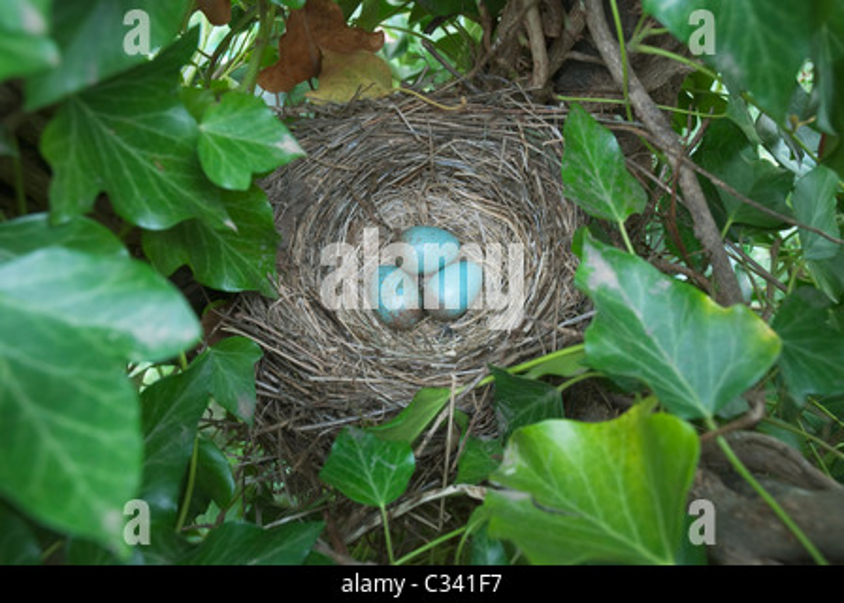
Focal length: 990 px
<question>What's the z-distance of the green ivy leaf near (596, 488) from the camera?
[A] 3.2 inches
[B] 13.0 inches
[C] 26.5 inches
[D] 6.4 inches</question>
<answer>[B] 13.0 inches</answer>
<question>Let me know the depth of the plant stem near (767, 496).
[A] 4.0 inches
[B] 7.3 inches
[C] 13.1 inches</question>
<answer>[C] 13.1 inches</answer>
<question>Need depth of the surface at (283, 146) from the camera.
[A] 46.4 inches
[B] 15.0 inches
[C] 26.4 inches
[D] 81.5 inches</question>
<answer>[B] 15.0 inches</answer>
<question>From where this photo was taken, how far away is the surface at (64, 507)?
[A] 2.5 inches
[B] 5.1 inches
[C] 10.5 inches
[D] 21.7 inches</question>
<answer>[C] 10.5 inches</answer>
